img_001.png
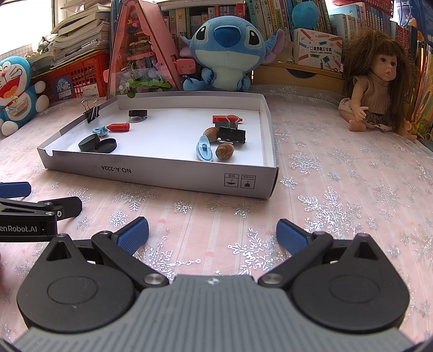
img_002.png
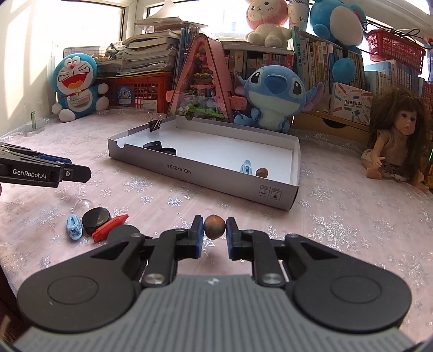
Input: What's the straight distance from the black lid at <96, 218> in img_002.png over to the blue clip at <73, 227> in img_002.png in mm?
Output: roughly 28 mm
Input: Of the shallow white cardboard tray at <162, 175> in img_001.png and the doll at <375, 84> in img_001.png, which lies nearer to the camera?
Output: The closer one is the shallow white cardboard tray.
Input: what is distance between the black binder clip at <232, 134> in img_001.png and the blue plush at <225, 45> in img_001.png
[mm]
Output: approx 186 mm
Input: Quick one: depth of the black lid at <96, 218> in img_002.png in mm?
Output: Roughly 177 mm.
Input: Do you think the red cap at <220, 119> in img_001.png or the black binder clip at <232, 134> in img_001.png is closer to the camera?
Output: The black binder clip is closest.
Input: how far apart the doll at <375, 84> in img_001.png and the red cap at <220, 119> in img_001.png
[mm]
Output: My estimate is 347 mm.
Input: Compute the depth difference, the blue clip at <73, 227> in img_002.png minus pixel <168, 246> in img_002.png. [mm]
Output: Something like 77 mm.
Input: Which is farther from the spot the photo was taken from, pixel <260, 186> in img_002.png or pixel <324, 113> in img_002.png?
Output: I think pixel <324, 113> in img_002.png.
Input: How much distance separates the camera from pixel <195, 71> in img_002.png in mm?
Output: 459 mm, roughly.
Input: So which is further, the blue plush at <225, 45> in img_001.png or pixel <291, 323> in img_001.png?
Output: The blue plush at <225, 45> in img_001.png is further.
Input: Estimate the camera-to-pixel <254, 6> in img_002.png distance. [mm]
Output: The camera is 493 mm from pixel <254, 6> in img_002.png.
